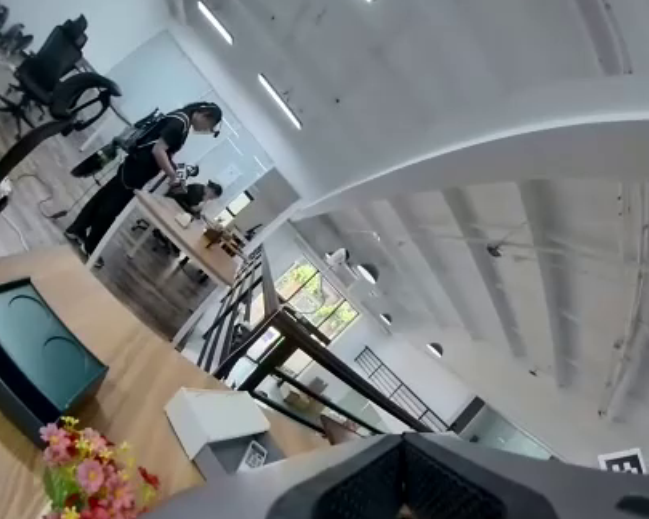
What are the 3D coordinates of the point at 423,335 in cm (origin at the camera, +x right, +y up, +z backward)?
(282.0, -217.7, -631.6)

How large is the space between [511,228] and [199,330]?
3.90m

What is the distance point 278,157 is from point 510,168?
15.873ft

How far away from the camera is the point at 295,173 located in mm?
5209

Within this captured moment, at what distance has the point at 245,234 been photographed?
17.640 feet

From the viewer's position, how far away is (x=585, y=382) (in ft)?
7.72

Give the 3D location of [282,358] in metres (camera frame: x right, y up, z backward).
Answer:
(-0.216, -0.462, -1.125)

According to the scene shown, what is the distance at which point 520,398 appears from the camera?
143.02 inches

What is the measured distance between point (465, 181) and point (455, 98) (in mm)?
1989

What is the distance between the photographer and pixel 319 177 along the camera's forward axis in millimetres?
5286

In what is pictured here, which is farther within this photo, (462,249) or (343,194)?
(462,249)

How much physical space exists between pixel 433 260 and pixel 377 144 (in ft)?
8.25

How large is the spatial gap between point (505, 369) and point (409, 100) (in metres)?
5.90

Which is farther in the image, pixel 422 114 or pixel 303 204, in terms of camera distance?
pixel 303 204

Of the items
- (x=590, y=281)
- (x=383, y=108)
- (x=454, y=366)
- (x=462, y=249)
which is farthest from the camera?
(x=454, y=366)

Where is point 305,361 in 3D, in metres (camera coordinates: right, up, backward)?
(-0.762, -3.368, -7.822)

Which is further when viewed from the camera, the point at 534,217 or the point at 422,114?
the point at 422,114

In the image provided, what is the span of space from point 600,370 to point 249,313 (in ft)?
16.30

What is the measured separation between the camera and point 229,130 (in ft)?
15.86

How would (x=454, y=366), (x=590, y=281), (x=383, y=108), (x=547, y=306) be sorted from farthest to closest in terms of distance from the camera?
(x=454, y=366) > (x=383, y=108) > (x=547, y=306) > (x=590, y=281)

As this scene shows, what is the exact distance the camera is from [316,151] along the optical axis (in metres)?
5.11

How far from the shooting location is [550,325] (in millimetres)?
2537

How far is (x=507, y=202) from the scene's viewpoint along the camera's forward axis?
2496 millimetres
